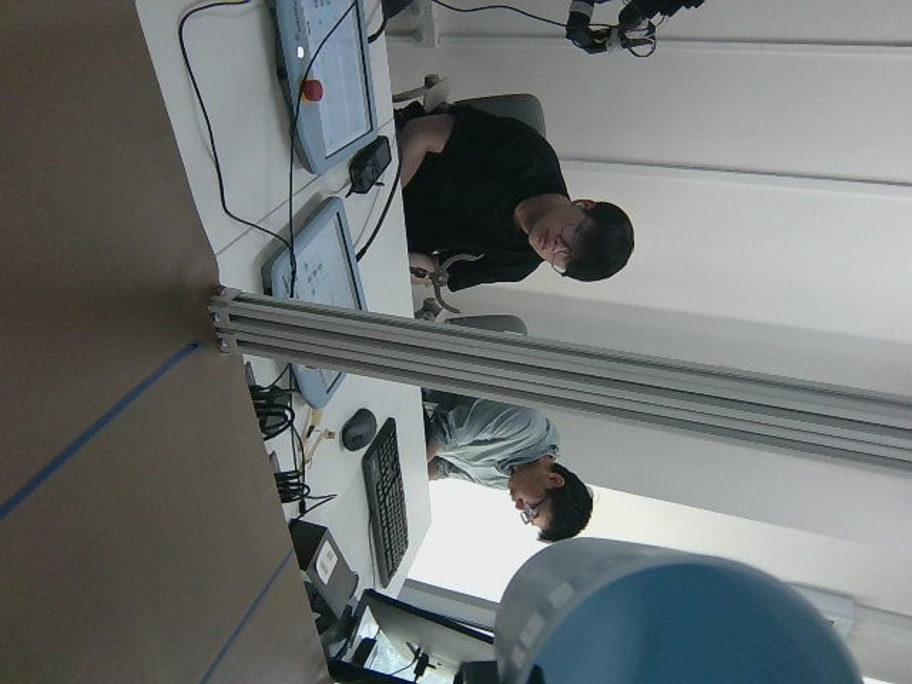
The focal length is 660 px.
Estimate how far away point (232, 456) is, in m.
0.757
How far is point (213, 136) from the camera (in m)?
0.796
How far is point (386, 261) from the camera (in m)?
1.327
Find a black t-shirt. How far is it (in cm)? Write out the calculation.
Pixel: (466, 188)
Endpoints: (457, 253), (529, 127)
Span in the image = √((529 − 457)² + (253 − 127)²) = 145 px
Physical span ≈ 39.1 cm
Distance = focal length × physical span ÷ span in the image = 660 × 39.1 ÷ 145 = 178.0 cm
